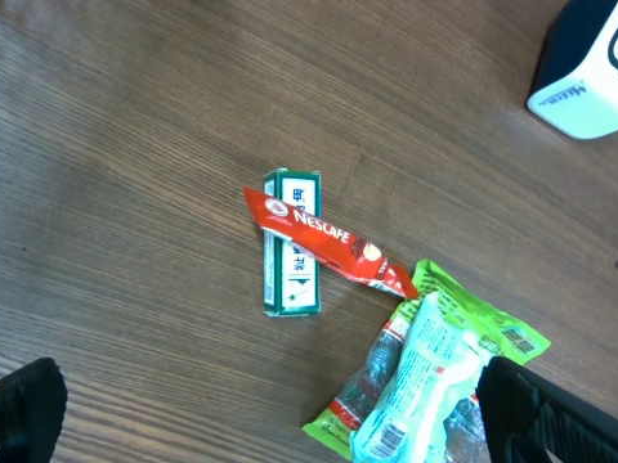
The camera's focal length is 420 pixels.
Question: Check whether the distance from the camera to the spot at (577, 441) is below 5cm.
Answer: no

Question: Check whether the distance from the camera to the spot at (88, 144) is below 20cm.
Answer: no

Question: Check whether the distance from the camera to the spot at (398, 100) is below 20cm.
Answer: no

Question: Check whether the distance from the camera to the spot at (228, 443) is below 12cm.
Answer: no

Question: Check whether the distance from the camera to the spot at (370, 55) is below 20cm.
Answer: no

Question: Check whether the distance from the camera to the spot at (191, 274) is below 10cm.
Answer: no

